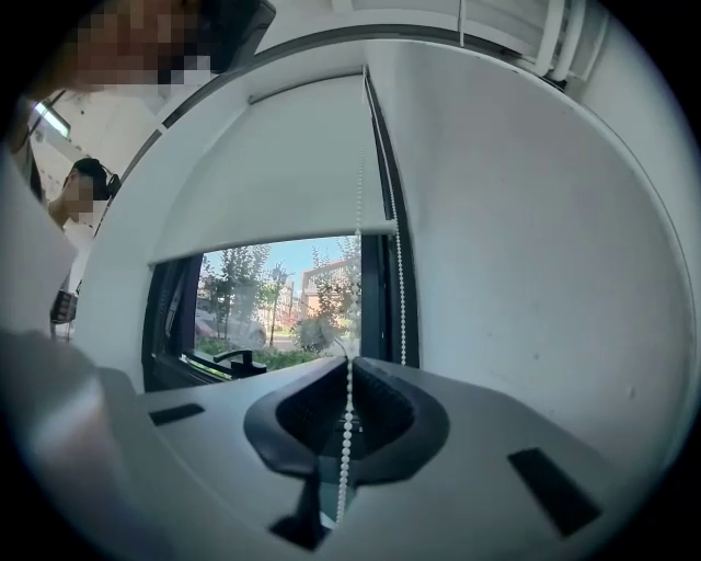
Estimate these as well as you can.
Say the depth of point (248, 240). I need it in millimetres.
274 millimetres

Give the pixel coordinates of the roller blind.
(274, 185)

